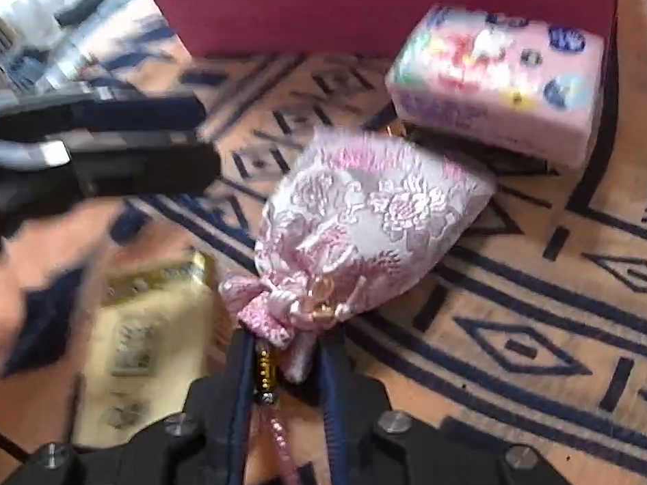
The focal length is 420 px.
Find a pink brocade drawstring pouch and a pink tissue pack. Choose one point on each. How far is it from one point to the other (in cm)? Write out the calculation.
Pink brocade drawstring pouch: at (364, 227), depth ≈ 12.3 cm
Pink tissue pack: at (497, 83), depth ≈ 11.7 cm
Difference across the image ≈ 6.5 cm
Depth difference = 12.3 − 11.7 = 0.6 cm
Total distance = √(difference across the image² + depth difference²) = √(6.5² + 0.6²) = 6.5 cm
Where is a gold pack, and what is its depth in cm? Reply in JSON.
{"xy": [145, 336], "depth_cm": 13.9}
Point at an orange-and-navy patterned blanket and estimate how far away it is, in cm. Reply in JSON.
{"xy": [644, 220], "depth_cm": 11.3}
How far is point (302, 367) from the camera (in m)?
0.118
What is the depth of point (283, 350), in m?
0.118
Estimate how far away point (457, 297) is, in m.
0.132
